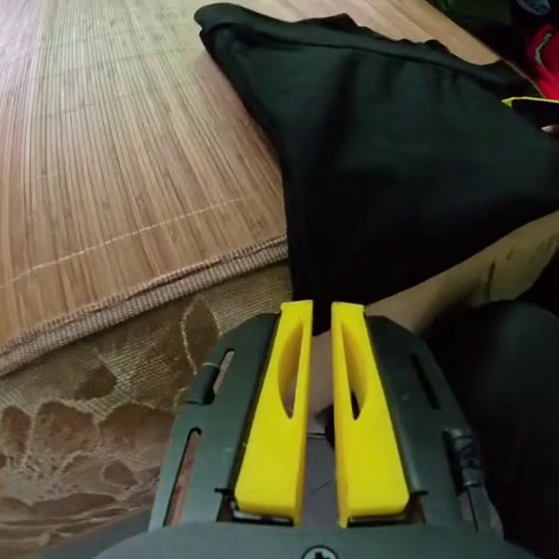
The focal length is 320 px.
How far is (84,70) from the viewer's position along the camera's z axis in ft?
0.871

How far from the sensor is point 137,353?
0.177 meters

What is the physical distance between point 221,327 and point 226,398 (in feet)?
0.378

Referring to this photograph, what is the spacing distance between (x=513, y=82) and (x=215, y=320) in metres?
0.708

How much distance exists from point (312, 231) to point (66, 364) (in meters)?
0.173

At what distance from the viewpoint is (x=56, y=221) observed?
19.2 cm

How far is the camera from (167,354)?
0.184 meters

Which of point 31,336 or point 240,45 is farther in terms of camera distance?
point 240,45

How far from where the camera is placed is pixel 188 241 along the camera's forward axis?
8.10 inches

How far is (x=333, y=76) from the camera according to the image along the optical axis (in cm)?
27.7

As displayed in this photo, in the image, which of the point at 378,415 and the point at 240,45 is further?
the point at 240,45

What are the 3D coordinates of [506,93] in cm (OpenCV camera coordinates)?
(42.1, -37.6, 47.0)

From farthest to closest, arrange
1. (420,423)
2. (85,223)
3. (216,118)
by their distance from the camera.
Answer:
(216,118) → (85,223) → (420,423)

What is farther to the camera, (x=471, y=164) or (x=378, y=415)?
(x=471, y=164)

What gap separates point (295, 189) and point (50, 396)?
8.00 inches

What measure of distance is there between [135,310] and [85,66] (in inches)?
11.16

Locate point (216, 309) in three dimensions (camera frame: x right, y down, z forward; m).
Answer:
(-0.039, 0.018, 0.197)

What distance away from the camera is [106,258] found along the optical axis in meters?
0.188

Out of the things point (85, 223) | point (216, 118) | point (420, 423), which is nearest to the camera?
point (420, 423)

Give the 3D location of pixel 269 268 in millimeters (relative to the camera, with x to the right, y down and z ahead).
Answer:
(-7, -8, 215)

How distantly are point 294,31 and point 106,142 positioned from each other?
0.234 m

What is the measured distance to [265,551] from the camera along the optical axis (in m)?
0.043

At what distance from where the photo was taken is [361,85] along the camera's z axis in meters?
0.290
